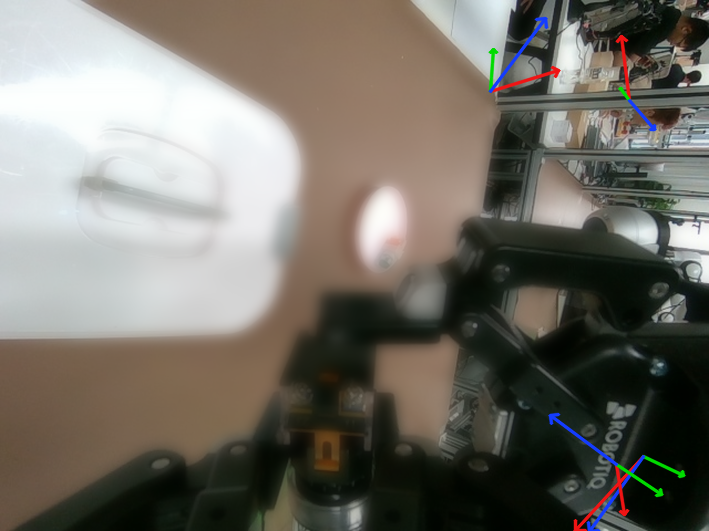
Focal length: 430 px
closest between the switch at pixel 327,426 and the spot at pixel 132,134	The switch at pixel 327,426.
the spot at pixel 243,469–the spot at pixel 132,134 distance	30.5 centimetres.
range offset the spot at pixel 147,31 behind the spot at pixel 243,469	36.0 centimetres.
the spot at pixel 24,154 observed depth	27.6 centimetres.
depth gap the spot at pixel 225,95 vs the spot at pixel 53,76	10.8 centimetres.
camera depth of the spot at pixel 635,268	11.6 centimetres.
